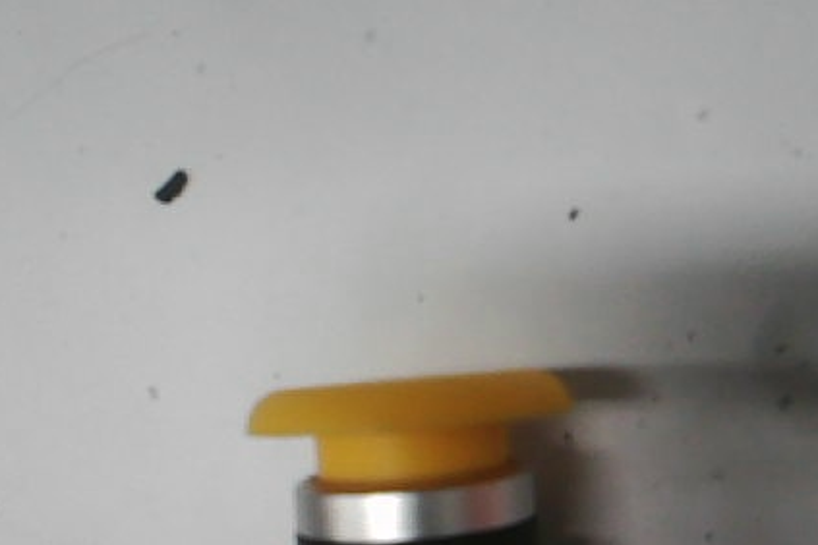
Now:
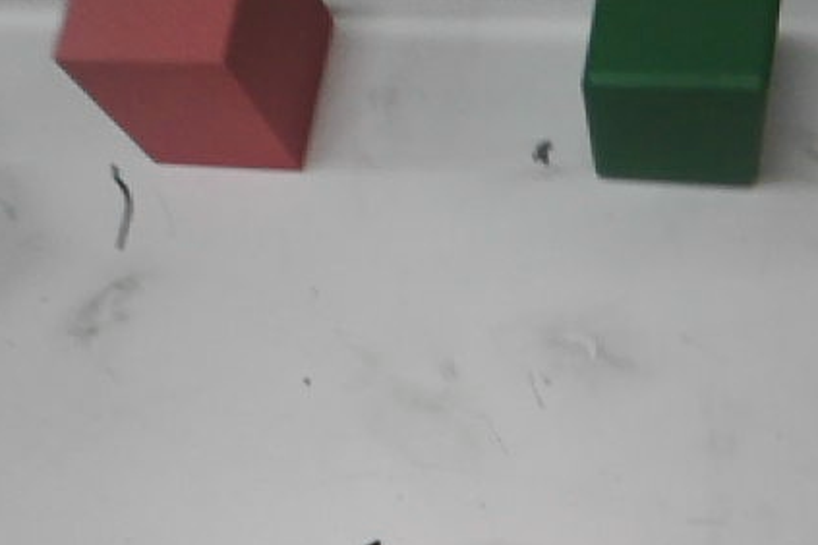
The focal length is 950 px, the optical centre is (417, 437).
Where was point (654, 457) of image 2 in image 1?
out of view
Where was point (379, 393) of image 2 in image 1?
out of view
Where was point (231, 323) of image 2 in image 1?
out of view
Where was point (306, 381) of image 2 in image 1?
out of view
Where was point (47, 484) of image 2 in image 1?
out of view
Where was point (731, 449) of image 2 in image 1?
out of view
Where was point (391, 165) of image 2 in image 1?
out of view
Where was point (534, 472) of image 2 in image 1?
out of view
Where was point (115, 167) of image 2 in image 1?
out of view
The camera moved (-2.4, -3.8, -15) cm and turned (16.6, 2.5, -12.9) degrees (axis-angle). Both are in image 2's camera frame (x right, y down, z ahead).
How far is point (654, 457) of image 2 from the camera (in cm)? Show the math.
Same point in image 1: out of view, so can't triangulate
Depth by eye ≈ 28.4 cm
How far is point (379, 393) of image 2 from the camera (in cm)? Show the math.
Same point in image 1: out of view, so can't triangulate
Depth by eye ≈ 31.1 cm
